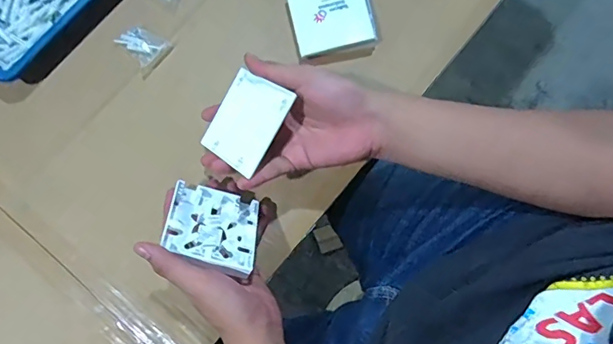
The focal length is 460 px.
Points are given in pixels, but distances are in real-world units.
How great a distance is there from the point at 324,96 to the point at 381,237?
16.9cm

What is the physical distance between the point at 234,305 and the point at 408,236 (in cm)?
19.0

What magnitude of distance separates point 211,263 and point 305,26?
0.28 m

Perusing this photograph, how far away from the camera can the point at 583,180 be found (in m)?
0.39

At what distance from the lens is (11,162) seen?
1.623 ft

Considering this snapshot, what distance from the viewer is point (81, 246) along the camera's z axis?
485 mm

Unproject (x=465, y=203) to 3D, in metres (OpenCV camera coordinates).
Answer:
(0.156, 0.031, 0.463)

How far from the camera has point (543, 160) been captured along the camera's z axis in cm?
39.6

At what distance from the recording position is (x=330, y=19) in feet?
1.72

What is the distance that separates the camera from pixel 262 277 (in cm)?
47.4

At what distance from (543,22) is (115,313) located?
1341 mm

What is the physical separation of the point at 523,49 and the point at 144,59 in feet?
3.80

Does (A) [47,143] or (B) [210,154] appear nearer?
(B) [210,154]

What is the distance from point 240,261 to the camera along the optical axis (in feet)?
1.41

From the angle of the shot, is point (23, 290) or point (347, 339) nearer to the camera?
point (347, 339)

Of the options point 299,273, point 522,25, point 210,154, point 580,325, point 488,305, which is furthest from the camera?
point 522,25

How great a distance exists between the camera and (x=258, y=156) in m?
0.42

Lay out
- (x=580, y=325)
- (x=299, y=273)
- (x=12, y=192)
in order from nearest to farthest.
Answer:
(x=580, y=325) → (x=12, y=192) → (x=299, y=273)

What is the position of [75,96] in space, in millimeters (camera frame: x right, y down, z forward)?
(-269, -88, 531)

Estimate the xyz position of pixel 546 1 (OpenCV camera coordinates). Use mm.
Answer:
(737, -525, 1487)

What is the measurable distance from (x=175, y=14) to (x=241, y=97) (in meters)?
0.18

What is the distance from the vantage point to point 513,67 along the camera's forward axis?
4.409 ft

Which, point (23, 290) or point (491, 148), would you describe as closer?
point (491, 148)
